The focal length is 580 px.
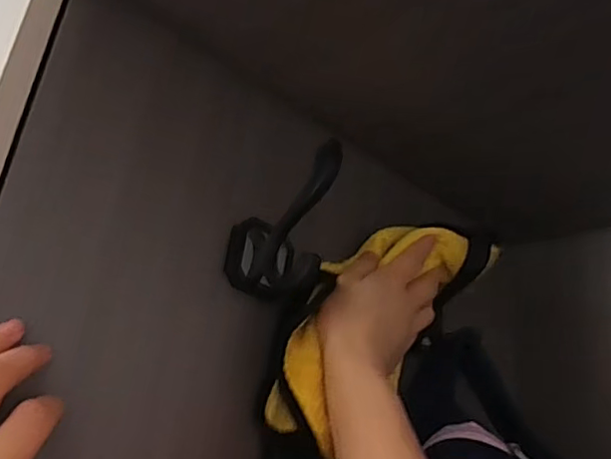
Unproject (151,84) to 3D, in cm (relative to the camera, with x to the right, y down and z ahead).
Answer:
(-10.5, -9.8, 39.2)

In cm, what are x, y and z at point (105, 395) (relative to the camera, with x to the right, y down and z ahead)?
(-11.7, 9.7, 33.7)

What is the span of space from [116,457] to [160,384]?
4.8cm

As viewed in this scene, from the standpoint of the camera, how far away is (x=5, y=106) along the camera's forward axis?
12.95 inches

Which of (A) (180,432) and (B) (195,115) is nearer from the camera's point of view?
(A) (180,432)

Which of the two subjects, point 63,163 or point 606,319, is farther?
point 606,319

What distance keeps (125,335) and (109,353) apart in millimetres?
14

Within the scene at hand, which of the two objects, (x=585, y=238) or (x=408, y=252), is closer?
(x=408, y=252)

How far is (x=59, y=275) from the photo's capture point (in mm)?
332

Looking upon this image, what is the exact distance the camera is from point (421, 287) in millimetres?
487

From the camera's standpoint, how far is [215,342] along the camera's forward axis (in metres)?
0.394

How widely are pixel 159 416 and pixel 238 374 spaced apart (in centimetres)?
6.3

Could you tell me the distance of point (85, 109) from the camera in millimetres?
365

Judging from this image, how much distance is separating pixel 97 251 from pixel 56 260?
25mm

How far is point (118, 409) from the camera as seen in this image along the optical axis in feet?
1.118

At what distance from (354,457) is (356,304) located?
117mm

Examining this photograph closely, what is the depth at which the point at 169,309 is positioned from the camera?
0.375 m

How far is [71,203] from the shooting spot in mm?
347

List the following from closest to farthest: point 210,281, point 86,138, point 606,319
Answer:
1. point 86,138
2. point 210,281
3. point 606,319

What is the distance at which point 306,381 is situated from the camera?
0.391 meters

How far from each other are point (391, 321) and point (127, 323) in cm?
19.1

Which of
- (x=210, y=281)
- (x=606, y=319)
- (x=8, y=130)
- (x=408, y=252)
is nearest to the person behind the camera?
(x=8, y=130)

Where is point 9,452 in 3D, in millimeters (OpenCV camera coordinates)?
(-129, 97, 249)
